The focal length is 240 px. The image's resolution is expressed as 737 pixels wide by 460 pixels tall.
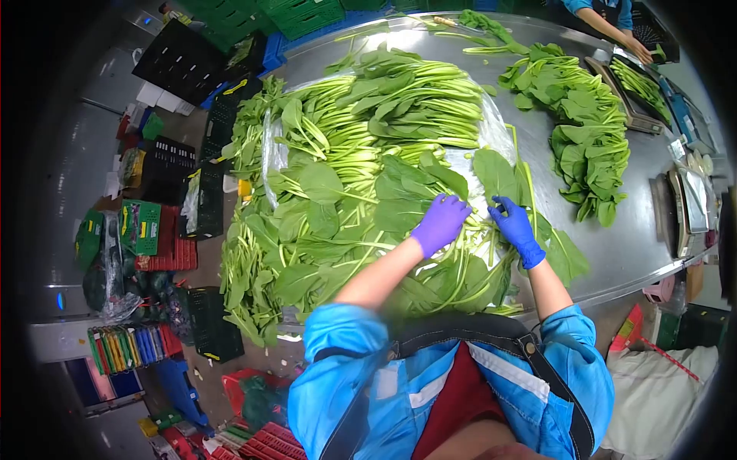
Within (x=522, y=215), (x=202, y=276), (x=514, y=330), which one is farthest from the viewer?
(x=202, y=276)

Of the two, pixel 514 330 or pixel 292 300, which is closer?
pixel 514 330

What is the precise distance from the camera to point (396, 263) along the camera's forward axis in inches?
15.83

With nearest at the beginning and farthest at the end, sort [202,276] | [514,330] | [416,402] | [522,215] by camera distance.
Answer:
1. [416,402]
2. [514,330]
3. [522,215]
4. [202,276]

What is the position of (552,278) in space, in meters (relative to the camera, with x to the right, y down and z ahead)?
(0.308, 0.059, 0.337)

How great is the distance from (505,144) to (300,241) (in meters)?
0.568

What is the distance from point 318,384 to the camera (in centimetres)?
20.9

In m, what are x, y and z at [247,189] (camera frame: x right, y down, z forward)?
(-0.613, -0.260, 0.960)

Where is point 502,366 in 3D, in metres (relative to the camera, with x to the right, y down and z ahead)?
(0.123, 0.121, 0.190)

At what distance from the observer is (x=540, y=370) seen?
0.639 ft

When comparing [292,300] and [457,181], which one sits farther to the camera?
[292,300]

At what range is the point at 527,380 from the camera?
0.164m

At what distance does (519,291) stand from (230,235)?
40.79 inches

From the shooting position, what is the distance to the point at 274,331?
0.861 m

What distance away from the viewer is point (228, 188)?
1.346m

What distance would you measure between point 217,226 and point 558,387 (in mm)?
2083

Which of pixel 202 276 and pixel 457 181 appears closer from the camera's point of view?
pixel 457 181

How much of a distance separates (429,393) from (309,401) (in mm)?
118

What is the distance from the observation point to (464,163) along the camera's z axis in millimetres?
544

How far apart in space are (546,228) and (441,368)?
47.3 centimetres

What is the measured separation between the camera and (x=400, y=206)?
53.8 cm

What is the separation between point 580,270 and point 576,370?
1.355 feet

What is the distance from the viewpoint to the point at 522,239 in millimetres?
380
